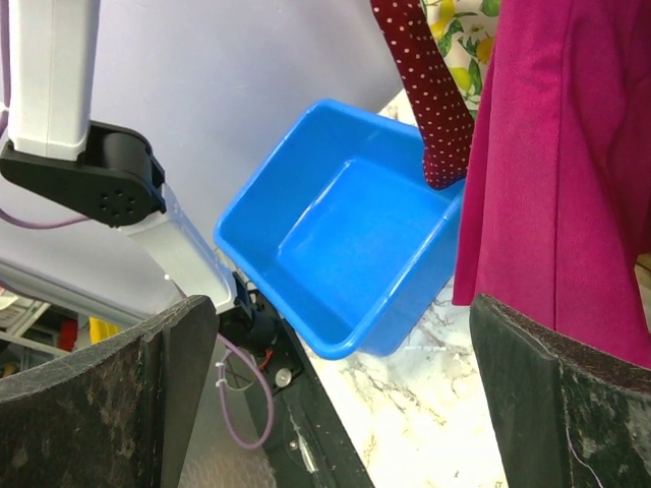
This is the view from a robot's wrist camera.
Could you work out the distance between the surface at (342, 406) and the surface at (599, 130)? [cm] They're about 49.8 cm apart.
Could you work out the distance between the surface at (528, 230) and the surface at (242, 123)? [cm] They're about 67.4 cm apart.
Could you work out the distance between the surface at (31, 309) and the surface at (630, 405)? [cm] They're about 275.4 cm apart.
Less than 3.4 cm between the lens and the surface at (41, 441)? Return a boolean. False
